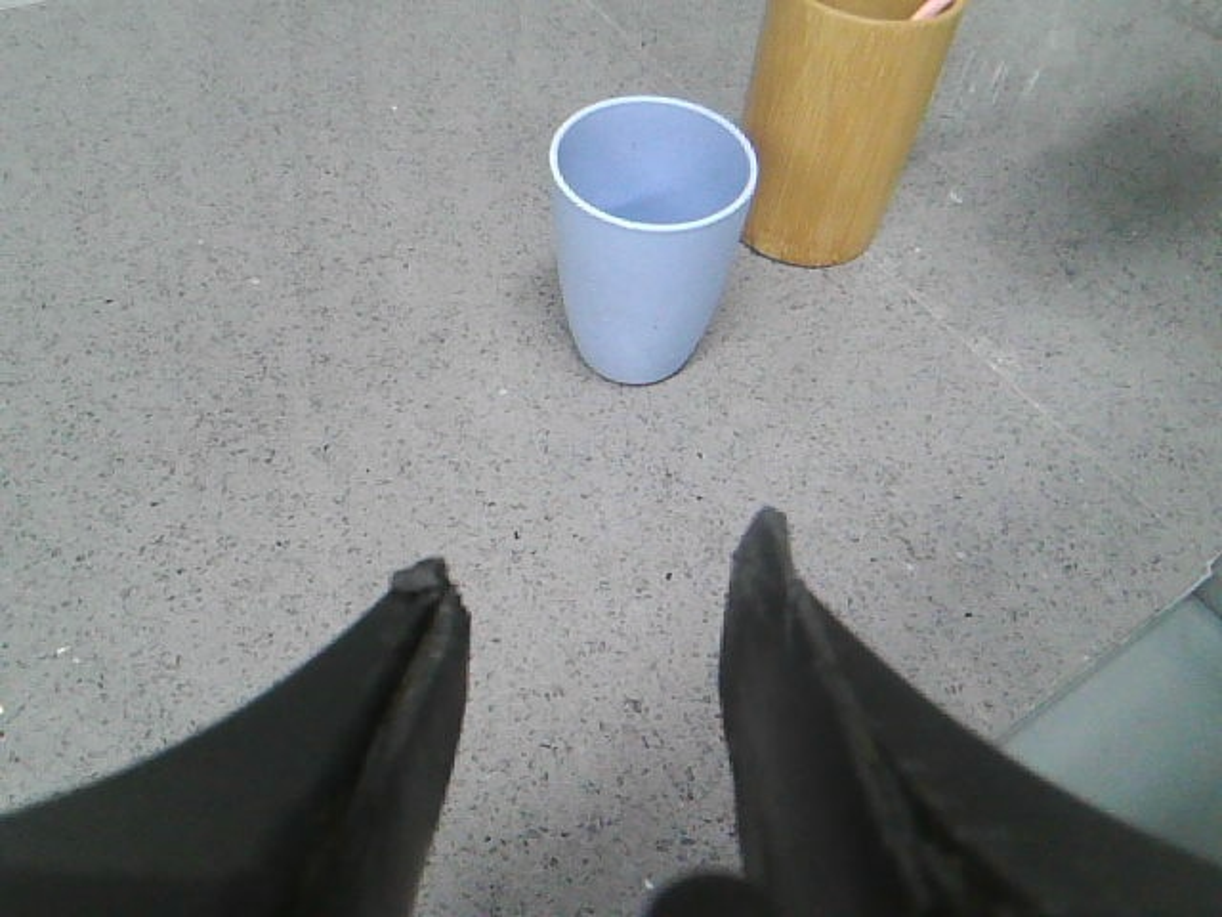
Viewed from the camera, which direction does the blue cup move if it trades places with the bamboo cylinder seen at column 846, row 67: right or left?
right
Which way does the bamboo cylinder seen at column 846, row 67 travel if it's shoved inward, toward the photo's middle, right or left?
left
